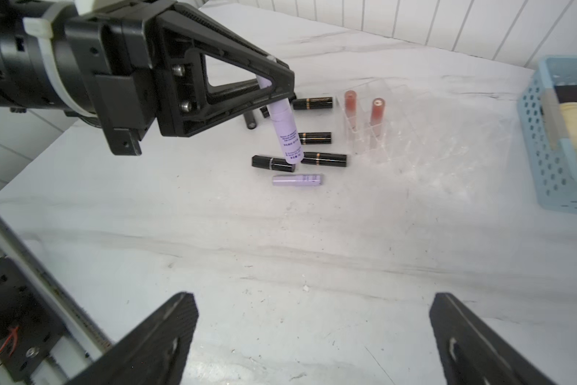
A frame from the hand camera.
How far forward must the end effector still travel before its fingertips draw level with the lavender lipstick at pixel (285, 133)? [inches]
Looks like 6.0 in.
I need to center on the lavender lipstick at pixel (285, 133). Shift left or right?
Left!
